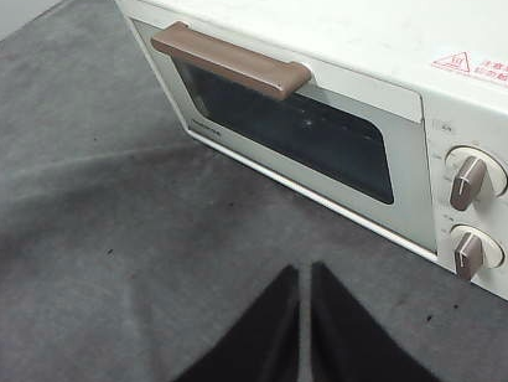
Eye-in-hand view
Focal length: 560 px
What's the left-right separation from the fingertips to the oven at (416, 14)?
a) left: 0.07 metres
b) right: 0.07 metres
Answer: b
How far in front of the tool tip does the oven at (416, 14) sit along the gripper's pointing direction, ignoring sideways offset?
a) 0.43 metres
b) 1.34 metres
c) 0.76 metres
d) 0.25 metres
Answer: d
